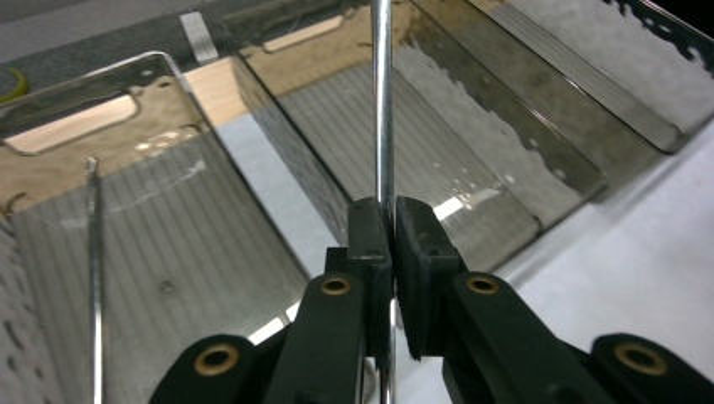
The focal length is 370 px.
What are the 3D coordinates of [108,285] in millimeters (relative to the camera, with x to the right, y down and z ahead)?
(-170, 57, 249)

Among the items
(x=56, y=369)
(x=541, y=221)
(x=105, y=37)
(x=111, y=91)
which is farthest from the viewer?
(x=105, y=37)

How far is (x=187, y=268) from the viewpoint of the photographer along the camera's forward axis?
10.19 inches

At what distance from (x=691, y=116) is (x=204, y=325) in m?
0.464

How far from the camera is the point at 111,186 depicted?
28.4 cm

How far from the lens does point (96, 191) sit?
0.921ft

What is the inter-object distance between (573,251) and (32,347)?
37.7 centimetres

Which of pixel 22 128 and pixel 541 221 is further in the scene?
pixel 541 221

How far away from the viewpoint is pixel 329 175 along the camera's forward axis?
8.60 inches

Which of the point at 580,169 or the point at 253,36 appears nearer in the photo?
the point at 580,169

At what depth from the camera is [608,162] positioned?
0.927 ft

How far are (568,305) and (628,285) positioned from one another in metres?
0.057

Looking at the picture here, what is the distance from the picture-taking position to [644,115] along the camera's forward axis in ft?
1.209

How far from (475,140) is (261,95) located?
7.24 inches

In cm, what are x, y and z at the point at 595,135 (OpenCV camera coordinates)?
(18.4, -5.2, 28.0)

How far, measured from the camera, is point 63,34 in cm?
130.7

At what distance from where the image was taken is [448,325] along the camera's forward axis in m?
0.065
